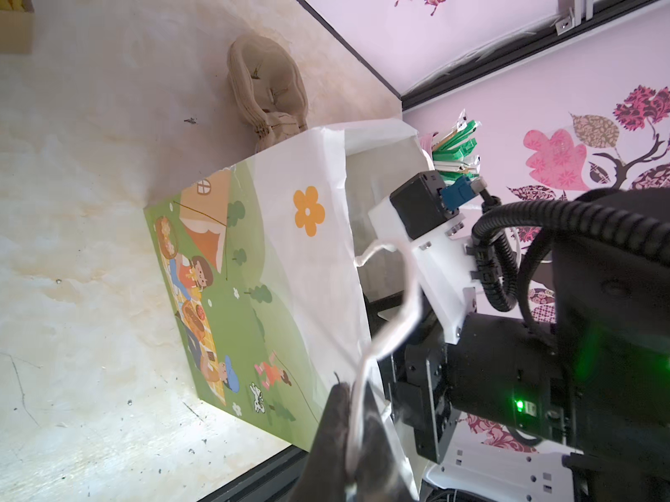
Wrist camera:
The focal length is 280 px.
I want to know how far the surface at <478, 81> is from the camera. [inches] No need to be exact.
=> Roughly 29 in.
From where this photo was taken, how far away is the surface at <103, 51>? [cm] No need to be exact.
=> Roughly 29 cm.
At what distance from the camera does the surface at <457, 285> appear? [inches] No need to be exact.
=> Roughly 7 in.
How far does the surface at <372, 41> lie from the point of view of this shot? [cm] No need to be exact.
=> Roughly 65 cm.
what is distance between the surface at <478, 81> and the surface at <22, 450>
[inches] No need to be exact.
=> Roughly 39 in.
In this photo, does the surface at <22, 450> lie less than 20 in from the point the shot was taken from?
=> Yes.
